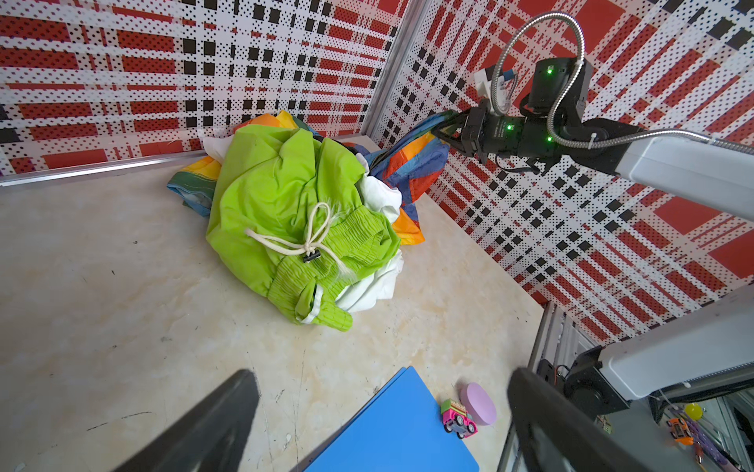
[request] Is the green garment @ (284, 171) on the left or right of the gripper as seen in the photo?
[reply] left
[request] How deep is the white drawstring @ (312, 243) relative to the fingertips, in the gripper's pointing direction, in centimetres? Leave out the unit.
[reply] 24.1
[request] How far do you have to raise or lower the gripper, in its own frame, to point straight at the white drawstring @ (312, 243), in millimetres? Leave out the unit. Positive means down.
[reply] 76
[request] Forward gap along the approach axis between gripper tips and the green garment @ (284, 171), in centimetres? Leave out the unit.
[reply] 29.9
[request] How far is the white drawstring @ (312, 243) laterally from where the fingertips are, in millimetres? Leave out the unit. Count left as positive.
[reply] 86
